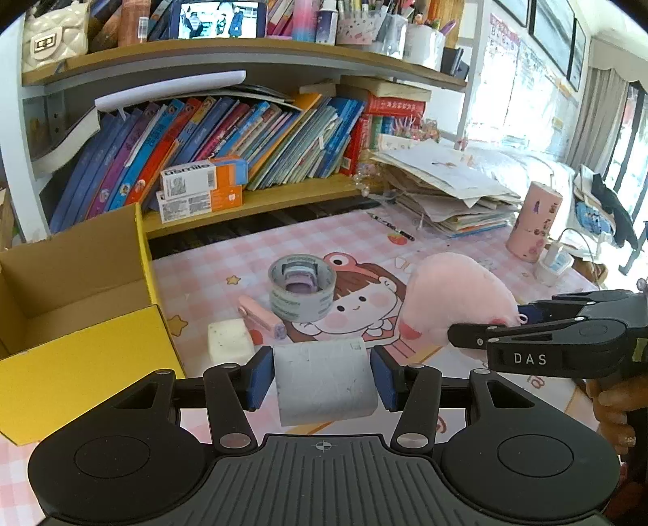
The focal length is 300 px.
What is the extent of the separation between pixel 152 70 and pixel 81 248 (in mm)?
415

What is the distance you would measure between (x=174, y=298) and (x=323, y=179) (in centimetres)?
42.2

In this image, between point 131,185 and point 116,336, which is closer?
point 116,336

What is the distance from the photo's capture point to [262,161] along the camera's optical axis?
20.39 inches

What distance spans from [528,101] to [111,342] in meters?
2.189

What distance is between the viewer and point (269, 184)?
571mm

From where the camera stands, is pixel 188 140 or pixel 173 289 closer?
pixel 173 289

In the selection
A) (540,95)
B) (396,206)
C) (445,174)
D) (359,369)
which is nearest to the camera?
(359,369)

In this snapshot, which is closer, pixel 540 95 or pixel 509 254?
pixel 509 254

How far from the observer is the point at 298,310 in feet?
1.137

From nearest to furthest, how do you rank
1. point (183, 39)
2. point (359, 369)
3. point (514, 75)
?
point (359, 369), point (183, 39), point (514, 75)

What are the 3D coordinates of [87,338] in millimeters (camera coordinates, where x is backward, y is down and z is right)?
(-169, 43, -175)

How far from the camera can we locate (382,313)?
0.386 m

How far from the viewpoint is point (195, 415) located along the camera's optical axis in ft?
0.804

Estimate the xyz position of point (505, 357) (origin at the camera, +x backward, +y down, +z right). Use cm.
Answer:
(-14.5, 4.4, 10.2)

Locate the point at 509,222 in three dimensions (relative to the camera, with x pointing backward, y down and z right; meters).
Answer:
(-0.688, -0.150, 0.490)

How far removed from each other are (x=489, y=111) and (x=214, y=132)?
1.387m

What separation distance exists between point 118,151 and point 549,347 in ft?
1.859

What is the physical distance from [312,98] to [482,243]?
17.92 inches

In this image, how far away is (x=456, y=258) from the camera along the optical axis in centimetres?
23.2

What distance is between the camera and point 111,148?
36.1cm

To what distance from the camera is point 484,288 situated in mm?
209

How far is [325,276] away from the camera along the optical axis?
0.367 metres
